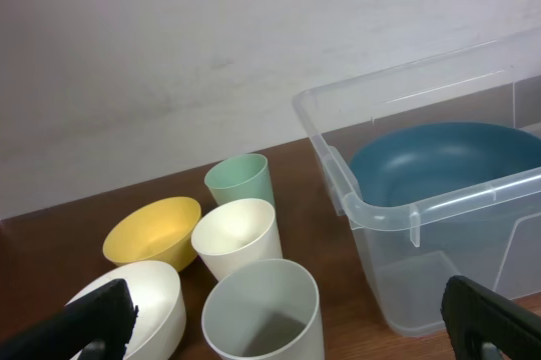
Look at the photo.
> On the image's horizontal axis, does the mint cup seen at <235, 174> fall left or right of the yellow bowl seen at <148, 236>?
right
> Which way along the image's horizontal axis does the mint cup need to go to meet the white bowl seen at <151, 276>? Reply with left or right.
left
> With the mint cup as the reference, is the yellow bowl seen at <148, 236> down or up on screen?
down
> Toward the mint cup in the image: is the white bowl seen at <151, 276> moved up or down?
up
